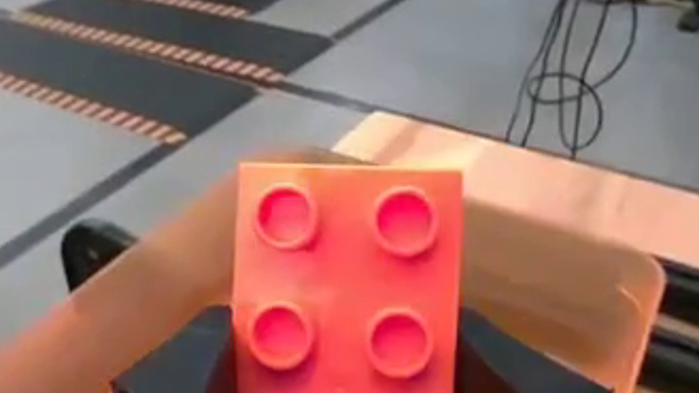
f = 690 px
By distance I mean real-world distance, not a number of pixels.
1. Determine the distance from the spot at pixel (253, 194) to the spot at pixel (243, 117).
2.15 meters
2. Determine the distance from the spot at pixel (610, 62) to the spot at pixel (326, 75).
1.10 meters
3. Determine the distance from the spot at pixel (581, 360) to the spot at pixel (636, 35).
2.95 meters
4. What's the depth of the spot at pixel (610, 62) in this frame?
2.74 meters
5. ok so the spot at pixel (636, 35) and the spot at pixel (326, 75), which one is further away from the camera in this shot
the spot at pixel (636, 35)
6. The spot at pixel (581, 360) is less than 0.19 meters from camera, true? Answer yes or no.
no
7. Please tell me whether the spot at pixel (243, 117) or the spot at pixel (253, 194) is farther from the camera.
the spot at pixel (243, 117)
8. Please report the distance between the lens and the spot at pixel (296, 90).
2.38 meters
